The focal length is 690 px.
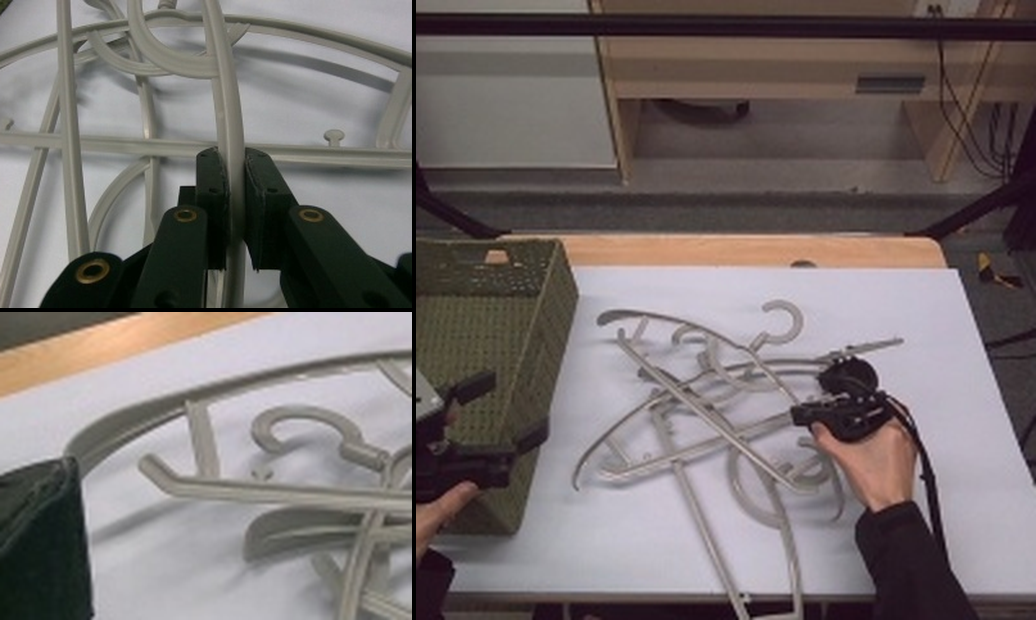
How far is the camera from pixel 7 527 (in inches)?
3.15

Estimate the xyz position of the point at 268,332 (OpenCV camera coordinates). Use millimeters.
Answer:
(51, -106, 538)

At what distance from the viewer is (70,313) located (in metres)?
1.860

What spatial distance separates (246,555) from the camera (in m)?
0.339

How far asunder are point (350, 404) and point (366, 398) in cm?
1.5

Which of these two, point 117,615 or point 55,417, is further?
point 55,417

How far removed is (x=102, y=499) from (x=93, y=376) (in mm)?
130

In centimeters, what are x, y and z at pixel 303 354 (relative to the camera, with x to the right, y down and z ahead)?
(7.4, -8.4, 50.8)

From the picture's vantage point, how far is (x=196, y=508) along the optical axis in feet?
1.261

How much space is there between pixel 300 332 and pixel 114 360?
147 millimetres

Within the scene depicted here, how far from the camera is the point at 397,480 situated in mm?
370

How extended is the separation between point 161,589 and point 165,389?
0.179 m

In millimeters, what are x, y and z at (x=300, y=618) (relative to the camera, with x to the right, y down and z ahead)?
(45, 72, 322)

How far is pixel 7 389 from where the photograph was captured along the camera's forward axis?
0.515 m

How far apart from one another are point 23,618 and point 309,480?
12.89 inches

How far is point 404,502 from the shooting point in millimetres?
321

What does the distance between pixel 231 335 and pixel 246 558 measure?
0.243 m

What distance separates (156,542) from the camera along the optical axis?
366mm

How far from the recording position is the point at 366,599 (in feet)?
1.013
